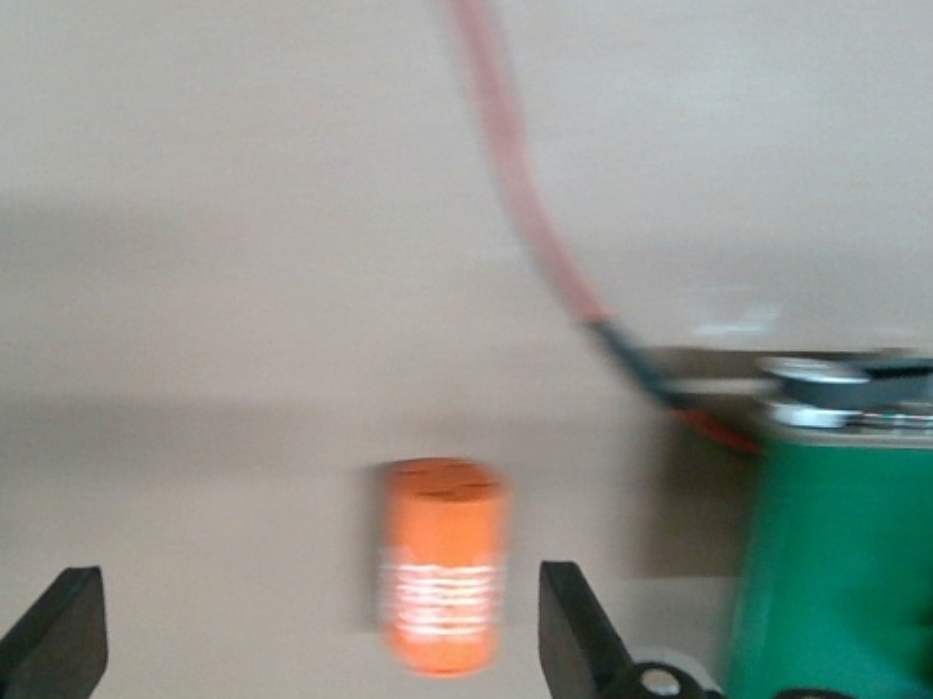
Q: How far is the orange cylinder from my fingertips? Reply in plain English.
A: The gap is 14.0 centimeters.
